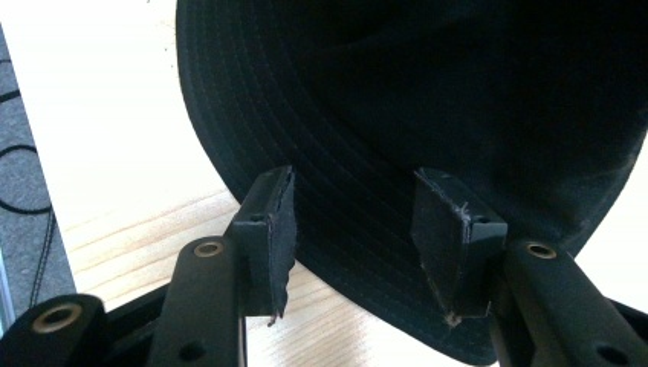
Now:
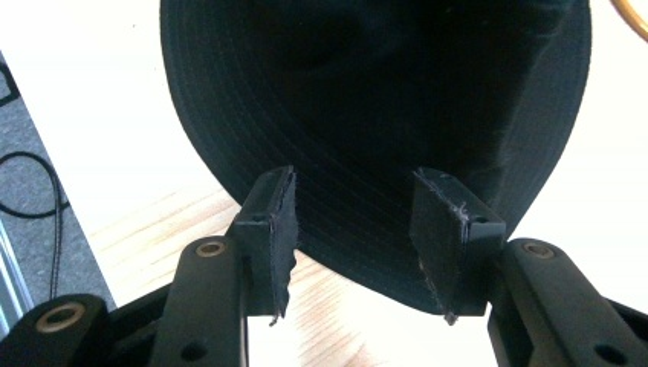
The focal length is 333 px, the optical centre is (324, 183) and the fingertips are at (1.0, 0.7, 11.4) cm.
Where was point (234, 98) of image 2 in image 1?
[251, 84]
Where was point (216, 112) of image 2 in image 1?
[228, 99]
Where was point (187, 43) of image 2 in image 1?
[204, 22]
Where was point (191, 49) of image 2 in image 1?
[209, 28]
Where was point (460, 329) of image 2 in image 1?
out of view
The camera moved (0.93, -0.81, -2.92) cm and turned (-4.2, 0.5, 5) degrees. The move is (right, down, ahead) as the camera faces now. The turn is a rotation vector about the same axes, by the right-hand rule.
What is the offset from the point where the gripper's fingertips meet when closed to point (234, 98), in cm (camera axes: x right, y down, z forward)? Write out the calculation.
Match in image 1: (251, 84)
Lens distortion: small
With the camera's turn undone = (251, 84) rotated by (4.2, -0.5, -5) degrees = (236, 64)
Shift in y = 64 - 98 = -34 px
Pixels from centre = 64 - 183 = -119 px
Depth = (focal length · move down - pixels from centre · move ahead) / shift = (333 · (-0.81) - (-119) · (-2.92)) / (-34) = (-269.73 - 347.48) / (-34) = -617.21 / (-34) = 18.2 cm
Right of the camera = (x - centre x) · depth / focal length = (234 - 324) · 18.2 / 333 = -4.9 cm
Down from the camera = (y - centre y) · depth / focal length = (98 - 183) · 18.2 / 333 = -4.6 cm
From the fingertips = (right, down, depth) - fingertips = (-4.9, -4.6, 18.2) - (1.0, 0.7, 11.4) = (-5.9, -5.3, 6.8) cm
Would the fingertips close on that exact spot? no
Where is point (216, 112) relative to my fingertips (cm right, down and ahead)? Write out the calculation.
Match in image 1: (228, 99)
Lens distortion: small
With the camera's turn undone = (228, 99) rotated by (4.2, -0.5, -5) degrees = (215, 81)
Shift in y = 81 - 112 = -31 px
Pixels from centre = 81 - 183 = -102 px
Depth = (focal length · move down - pixels from centre · move ahead) / shift = (333 · (-0.81) - (-102) · (-2.92)) / (-31) = (-269.73 - 297.84) / (-31) = -567.57 / (-31) = 18.3 cm
Right of the camera = (x - centre x) · depth / focal length = (216 - 324) · 18.3 / 333 = -5.9 cm
Down from the camera = (y - centre y) · depth / focal length = (112 - 183) · 18.3 / 333 = -3.9 cm
From the fingertips = (right, down, depth) - fingertips = (-5.9, -3.9, 18.3) - (1.0, 0.7, 11.4) = (-6.9, -4.6, 6.9) cm
Would the fingertips close on that exact spot? no
